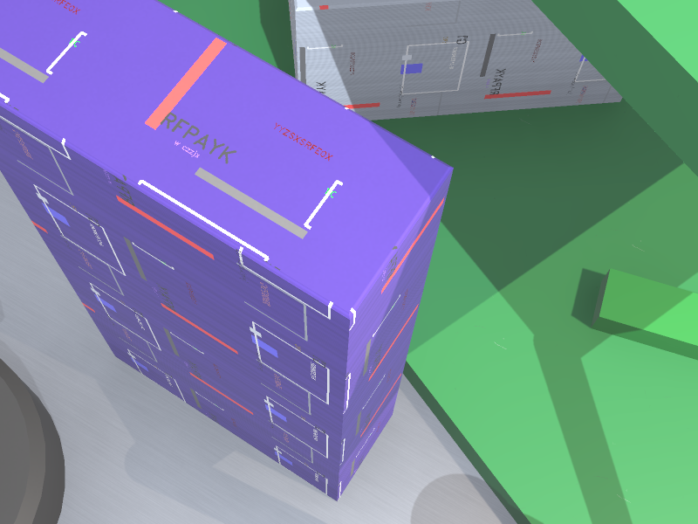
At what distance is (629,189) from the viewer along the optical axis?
388mm

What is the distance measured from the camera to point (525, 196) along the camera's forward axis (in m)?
0.386

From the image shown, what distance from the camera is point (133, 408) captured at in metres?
0.367

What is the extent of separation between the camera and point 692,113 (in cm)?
14.4

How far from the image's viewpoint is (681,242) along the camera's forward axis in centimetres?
38.0

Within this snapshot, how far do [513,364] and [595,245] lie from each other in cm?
5.7

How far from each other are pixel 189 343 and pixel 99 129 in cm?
9.6

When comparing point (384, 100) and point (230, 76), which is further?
point (384, 100)

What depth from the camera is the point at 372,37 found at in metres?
0.346

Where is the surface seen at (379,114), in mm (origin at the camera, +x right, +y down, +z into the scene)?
(12, -57, 393)

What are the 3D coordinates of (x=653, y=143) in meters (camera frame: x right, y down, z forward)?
(0.118, -0.046, 0.396)

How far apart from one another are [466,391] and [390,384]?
0.059 metres

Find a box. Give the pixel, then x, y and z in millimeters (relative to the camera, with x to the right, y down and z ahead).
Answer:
(222, 222), at (-23, -7, 188)

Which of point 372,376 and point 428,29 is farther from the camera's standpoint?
point 428,29

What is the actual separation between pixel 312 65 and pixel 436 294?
0.093 metres

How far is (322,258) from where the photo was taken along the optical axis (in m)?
0.186

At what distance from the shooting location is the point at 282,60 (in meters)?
0.407

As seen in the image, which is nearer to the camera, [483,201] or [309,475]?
[309,475]
